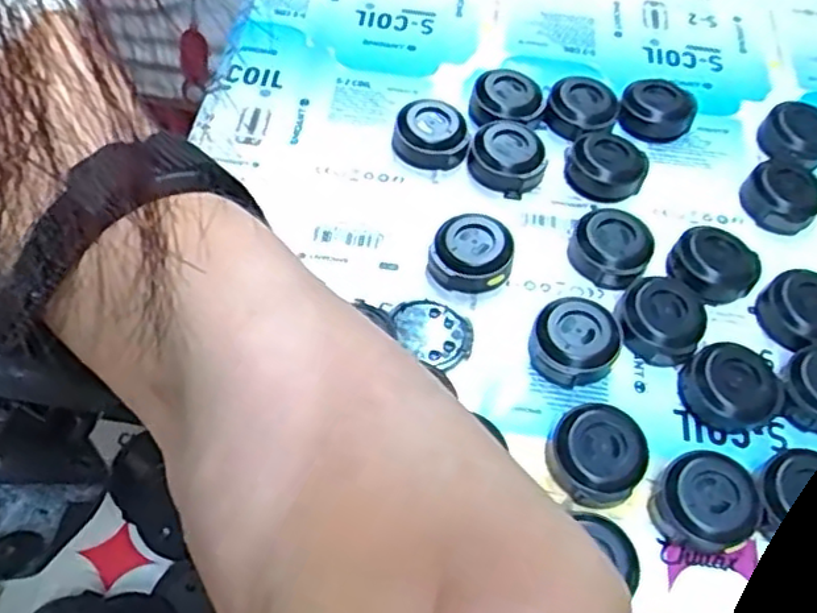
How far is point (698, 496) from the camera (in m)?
0.224
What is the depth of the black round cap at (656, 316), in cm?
26.6
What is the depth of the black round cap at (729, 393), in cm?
25.5
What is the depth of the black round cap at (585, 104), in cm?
32.6
